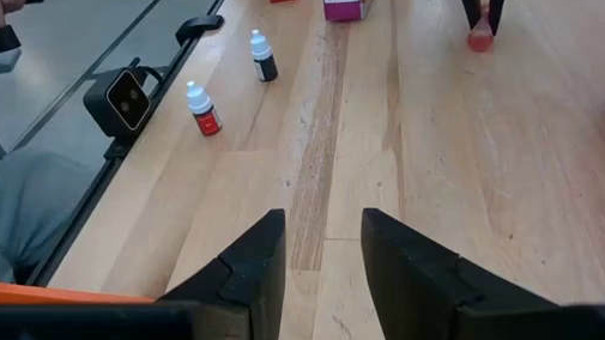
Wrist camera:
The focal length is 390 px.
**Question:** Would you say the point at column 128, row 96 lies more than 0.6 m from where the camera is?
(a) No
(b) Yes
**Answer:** a

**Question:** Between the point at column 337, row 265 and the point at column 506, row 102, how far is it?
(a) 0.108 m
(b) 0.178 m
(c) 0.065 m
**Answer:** b

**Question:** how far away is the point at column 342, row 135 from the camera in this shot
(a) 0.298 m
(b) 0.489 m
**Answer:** a

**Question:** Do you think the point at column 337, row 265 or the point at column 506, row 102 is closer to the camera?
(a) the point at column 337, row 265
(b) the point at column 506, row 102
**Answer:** a

